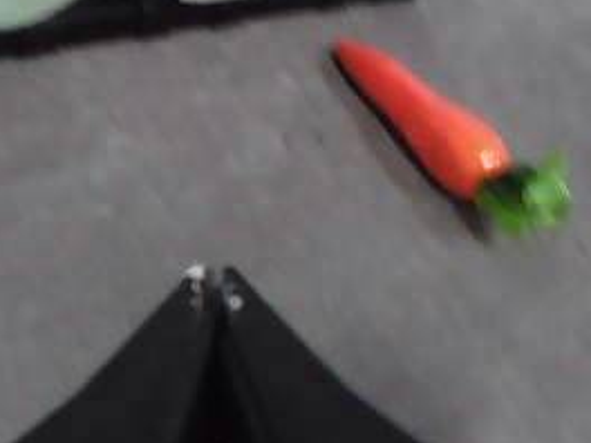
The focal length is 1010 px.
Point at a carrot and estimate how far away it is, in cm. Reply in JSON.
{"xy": [448, 139], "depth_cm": 57.1}
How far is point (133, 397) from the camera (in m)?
0.10
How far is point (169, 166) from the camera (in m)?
0.53
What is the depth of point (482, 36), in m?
0.72
